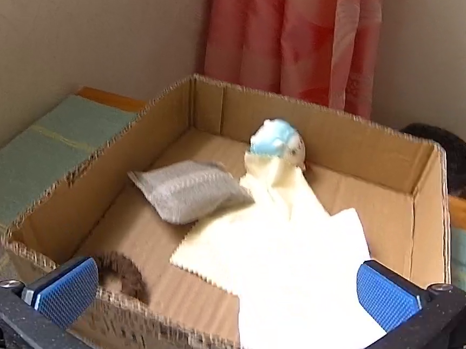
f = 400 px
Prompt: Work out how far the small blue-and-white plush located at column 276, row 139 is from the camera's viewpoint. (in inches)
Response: 13.3 in

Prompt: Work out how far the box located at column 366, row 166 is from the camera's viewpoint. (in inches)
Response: 14.3 in

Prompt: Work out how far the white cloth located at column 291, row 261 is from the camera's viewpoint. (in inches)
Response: 10.8 in

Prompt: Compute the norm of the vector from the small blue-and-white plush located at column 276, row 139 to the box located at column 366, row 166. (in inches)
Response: 3.7 in

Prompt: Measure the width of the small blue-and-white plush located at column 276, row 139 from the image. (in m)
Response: 0.045 m

